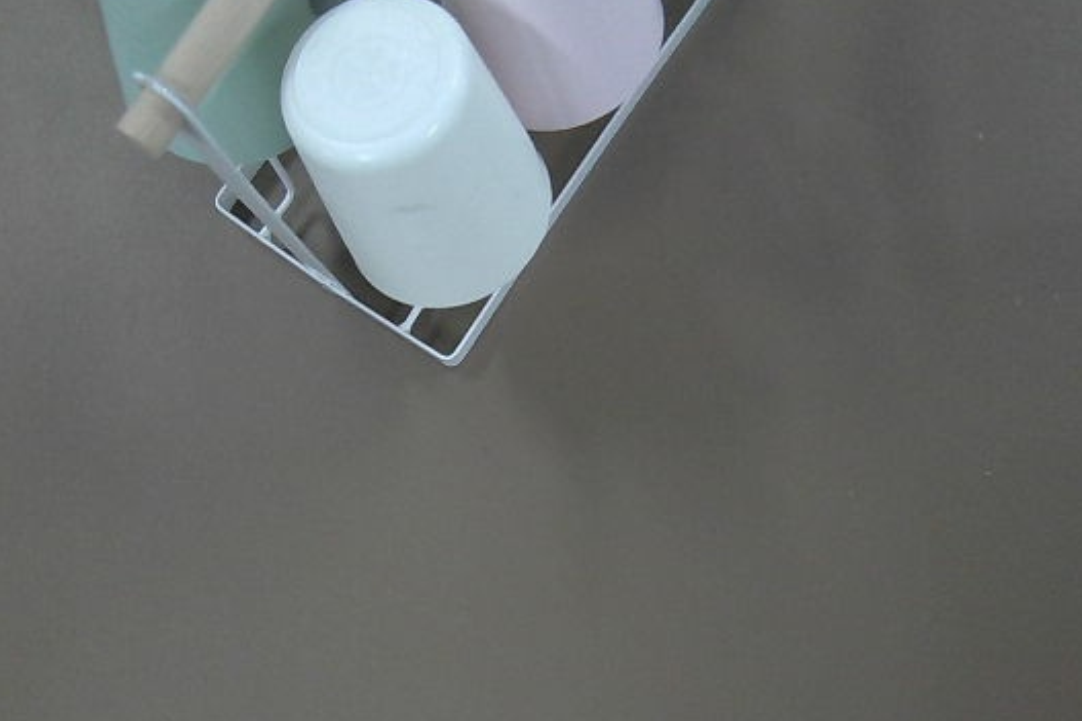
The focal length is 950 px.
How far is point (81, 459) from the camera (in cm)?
42.4
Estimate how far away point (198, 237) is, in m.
0.430
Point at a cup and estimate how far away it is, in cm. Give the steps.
Location: (423, 163)
Edge pixels: (323, 198), (506, 100)
Apparent span = sqrt((506 - 323)^2 + (198 - 100)^2) = 208 px
Physical span: about 6.1 cm
Depth = focal length * physical span / apparent span = 950 * 6.1 / 208 = 27.9 cm
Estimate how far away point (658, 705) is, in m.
0.389
